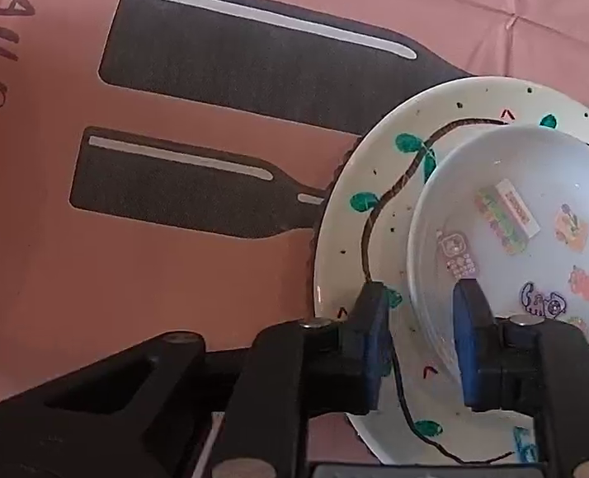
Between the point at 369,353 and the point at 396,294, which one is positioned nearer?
the point at 369,353

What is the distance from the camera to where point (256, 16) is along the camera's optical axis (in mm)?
197

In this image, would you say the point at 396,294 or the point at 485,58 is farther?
the point at 485,58

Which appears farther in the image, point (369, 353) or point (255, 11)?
point (255, 11)

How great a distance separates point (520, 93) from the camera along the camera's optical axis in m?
0.195

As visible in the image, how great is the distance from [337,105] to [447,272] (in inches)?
2.58

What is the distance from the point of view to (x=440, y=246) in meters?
0.179

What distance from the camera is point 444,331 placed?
172 millimetres

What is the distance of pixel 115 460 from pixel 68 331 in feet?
0.345

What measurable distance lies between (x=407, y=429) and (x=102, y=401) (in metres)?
0.102

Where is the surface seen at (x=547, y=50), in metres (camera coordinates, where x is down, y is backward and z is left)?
(-0.077, -0.229, -0.102)

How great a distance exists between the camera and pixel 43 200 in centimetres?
16.9

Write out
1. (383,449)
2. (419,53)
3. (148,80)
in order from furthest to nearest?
1. (419,53)
2. (148,80)
3. (383,449)

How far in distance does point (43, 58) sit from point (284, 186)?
3.39 inches

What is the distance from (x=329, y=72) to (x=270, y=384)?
13.8cm

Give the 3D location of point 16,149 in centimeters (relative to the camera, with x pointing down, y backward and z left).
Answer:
(-2.3, -16.9, 8.3)

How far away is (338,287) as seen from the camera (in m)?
0.166

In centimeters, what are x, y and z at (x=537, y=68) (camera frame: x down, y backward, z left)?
(-6.7, -22.5, -9.6)

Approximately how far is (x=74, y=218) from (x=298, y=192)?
69 millimetres

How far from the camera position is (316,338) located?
0.342 ft

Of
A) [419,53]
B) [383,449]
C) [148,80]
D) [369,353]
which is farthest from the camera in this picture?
[419,53]

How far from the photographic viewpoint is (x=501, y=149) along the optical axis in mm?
186

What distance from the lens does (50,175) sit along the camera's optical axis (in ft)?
0.560
